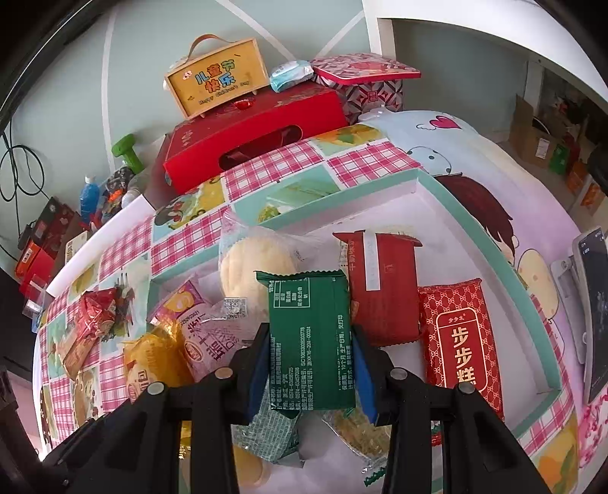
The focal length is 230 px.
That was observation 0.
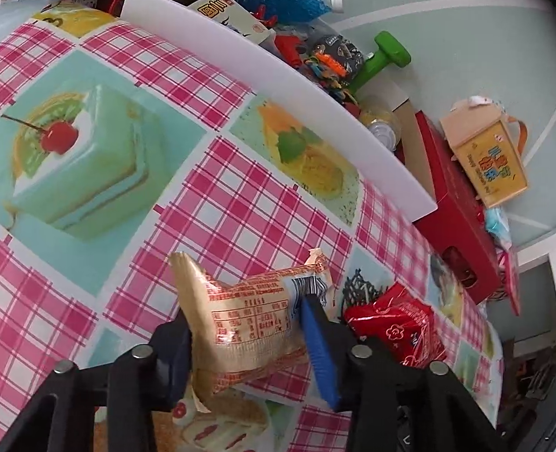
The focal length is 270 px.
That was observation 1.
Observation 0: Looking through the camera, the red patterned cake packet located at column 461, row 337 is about 0.123 meters away.
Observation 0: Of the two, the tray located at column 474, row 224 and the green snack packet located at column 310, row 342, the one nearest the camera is the green snack packet.
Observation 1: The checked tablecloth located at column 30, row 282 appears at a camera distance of 0.079 meters.
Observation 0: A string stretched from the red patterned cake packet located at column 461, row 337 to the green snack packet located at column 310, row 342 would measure 0.101 meters.
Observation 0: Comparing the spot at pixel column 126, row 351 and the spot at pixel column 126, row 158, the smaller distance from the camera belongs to the spot at pixel column 126, row 351.
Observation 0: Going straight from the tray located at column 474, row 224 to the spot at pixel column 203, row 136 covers 0.398 meters.
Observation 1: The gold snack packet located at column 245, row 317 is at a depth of 0.094 meters.
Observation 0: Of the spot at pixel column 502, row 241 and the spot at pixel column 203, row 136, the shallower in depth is the spot at pixel column 502, row 241.
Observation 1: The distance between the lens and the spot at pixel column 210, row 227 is 0.137 meters.
